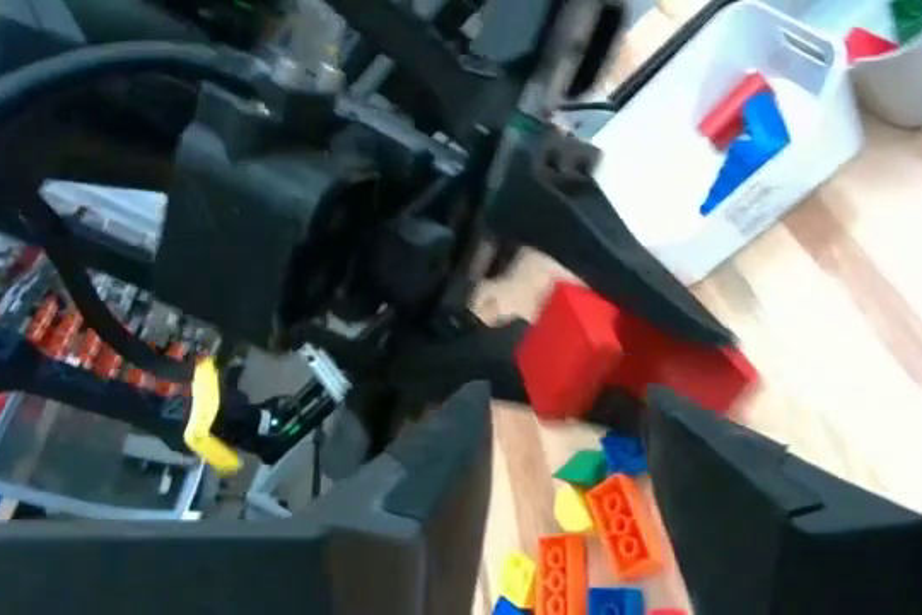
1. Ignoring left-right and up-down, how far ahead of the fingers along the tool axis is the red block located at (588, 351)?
0.039 metres
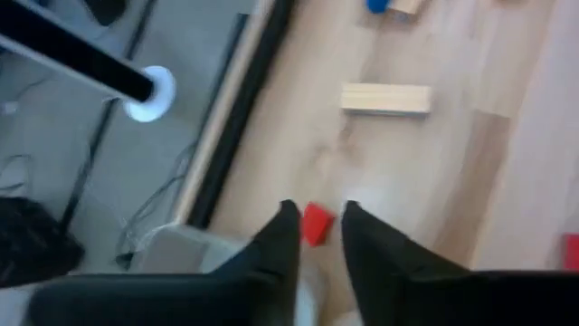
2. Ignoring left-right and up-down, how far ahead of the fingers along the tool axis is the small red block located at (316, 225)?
0.127 metres
